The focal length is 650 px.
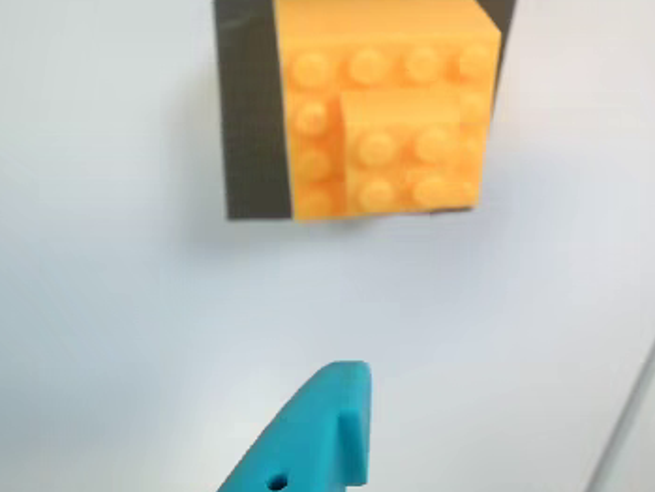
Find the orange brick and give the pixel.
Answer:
[383,102]

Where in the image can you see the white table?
(25,325)

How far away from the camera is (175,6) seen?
0.104m

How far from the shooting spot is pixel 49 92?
0.112 metres

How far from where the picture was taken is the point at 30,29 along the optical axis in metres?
0.105

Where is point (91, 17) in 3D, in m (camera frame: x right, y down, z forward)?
(-0.036, -0.036, 0.104)

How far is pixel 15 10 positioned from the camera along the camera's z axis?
103mm

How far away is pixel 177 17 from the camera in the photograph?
106 mm

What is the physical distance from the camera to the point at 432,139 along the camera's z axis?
0.091 m

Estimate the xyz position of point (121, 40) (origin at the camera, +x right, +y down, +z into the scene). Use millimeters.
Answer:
(-33, -33, 107)

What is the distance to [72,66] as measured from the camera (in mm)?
109

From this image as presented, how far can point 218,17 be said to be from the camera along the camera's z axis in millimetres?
106
